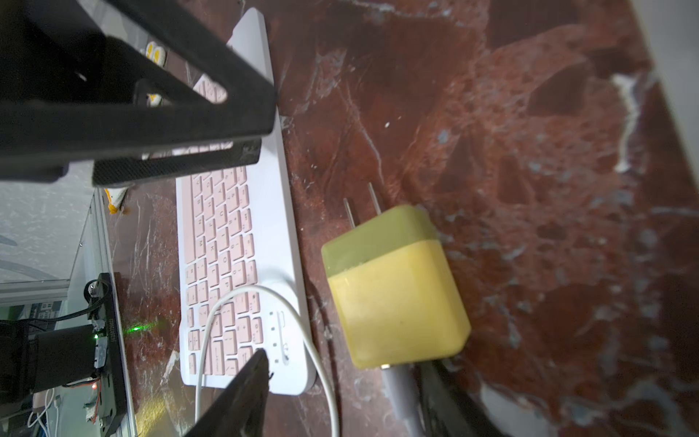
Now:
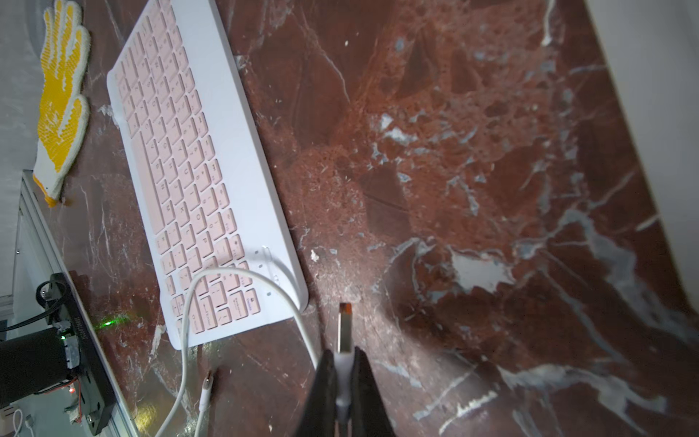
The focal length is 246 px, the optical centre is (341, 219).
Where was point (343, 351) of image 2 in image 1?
moved
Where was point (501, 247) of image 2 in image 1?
[545, 398]
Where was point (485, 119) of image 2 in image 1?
[536, 239]
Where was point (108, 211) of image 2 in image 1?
[153, 229]
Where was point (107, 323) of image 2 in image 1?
[134, 329]
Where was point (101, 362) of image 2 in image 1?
[122, 369]
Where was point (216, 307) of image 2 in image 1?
[226, 355]
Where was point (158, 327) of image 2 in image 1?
[174, 352]
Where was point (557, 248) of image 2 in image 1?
[625, 427]
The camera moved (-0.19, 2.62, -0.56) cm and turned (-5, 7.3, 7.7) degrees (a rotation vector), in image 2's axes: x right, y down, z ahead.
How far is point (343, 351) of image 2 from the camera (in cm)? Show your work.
In image 1: it moved, so can't triangulate
Estimated depth ≈ 8.4 cm
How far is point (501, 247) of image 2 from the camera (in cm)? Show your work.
In image 1: (545, 398)
Lens distortion: small, but non-square pixels can throw off triangulation
Estimated depth ≈ 9.2 cm
